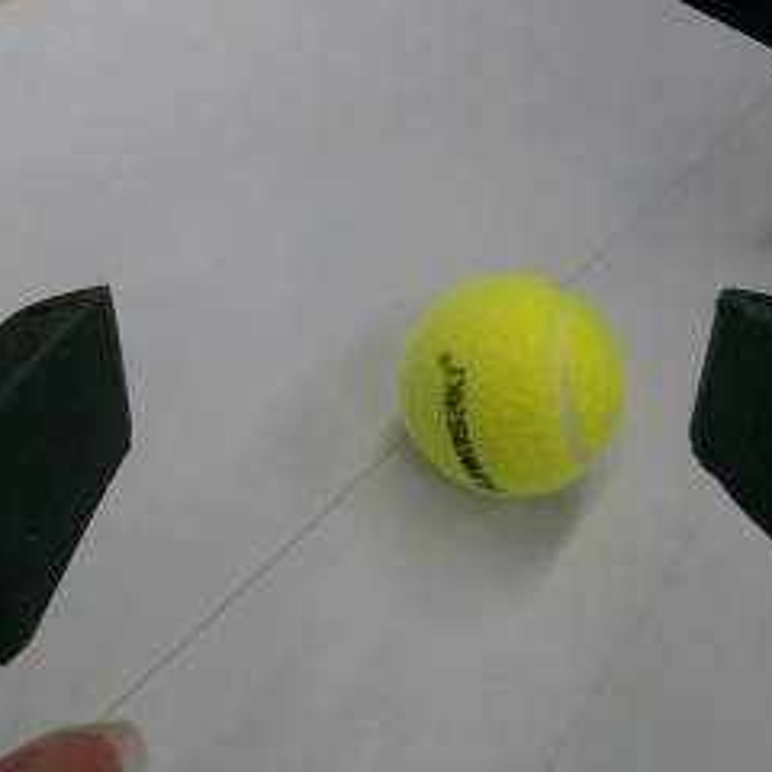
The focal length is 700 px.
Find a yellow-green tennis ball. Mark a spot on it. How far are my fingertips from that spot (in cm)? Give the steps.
Where the fingertips would meet: pixel (397, 356), depth ≈ 10.8 cm
Yellow-green tennis ball: pixel (509, 374), depth ≈ 18.4 cm
Forward = object depth - fingertip depth = 18.4 - 10.8 = 7.6 cm
Right of the fingertips ≈ 3.3 cm
Down from the fingertips ≈ 0.2 cm
Distance = √(forward² + right² + down²) = √(7.6² + 3.3² + 0.2²) = 8.3 cm
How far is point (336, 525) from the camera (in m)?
0.213
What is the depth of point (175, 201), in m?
0.282
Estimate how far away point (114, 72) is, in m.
0.326
